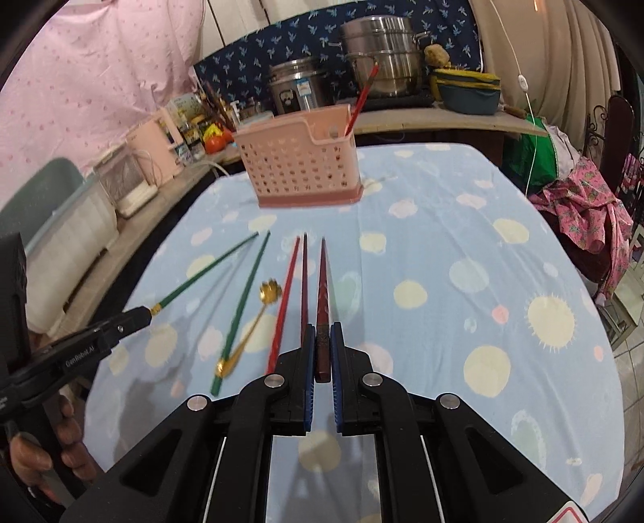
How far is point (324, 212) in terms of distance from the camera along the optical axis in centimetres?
37.1

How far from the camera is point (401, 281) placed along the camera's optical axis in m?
0.250

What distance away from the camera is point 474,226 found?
279 mm

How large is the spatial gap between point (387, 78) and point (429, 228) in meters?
0.691

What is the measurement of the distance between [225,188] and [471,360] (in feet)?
1.920

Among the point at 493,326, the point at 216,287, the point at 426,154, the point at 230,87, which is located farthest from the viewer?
the point at 230,87

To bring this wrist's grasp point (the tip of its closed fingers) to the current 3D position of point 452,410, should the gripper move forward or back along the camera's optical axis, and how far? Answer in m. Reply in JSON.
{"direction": "back", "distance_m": 0.074}

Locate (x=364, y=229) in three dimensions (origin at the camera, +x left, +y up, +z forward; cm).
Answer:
(-5.3, 5.4, 32.2)

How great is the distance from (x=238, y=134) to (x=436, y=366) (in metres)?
0.399

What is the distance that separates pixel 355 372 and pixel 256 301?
0.713 ft

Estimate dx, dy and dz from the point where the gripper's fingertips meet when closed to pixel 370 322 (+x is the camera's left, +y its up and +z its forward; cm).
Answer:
(-4.2, -1.2, 9.7)

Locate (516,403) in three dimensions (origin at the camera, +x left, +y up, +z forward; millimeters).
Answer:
(-156, -108, 134)

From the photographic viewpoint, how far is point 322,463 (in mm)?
148

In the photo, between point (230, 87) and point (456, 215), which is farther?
point (230, 87)

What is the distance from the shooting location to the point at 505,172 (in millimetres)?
705

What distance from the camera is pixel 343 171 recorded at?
1.138ft

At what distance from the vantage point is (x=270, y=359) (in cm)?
22.1

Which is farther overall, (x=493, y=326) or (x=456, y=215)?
(x=456, y=215)

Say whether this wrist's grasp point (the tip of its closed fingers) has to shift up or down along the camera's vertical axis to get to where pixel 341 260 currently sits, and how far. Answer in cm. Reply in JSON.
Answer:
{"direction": "up", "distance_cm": 4.8}

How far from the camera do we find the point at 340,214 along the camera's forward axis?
1.175 feet

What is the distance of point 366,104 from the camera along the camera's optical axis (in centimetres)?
71.8

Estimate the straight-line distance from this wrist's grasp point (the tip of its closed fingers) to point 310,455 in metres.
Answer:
0.110

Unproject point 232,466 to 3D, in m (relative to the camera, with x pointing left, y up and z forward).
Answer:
(0.020, -0.042, 0.039)

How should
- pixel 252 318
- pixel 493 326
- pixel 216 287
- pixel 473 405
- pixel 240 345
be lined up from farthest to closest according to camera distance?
1. pixel 216 287
2. pixel 252 318
3. pixel 240 345
4. pixel 493 326
5. pixel 473 405

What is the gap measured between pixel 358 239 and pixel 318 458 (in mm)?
246

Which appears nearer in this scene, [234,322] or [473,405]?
[473,405]

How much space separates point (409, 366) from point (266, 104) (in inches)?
48.97
